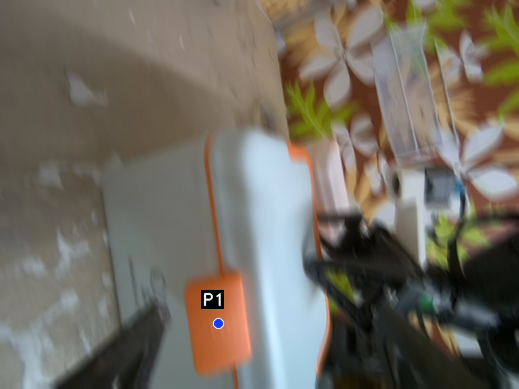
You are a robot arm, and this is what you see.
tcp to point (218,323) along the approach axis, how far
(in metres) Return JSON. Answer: {"result_m": 0.015}
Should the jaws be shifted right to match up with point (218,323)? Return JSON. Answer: {"result": false}
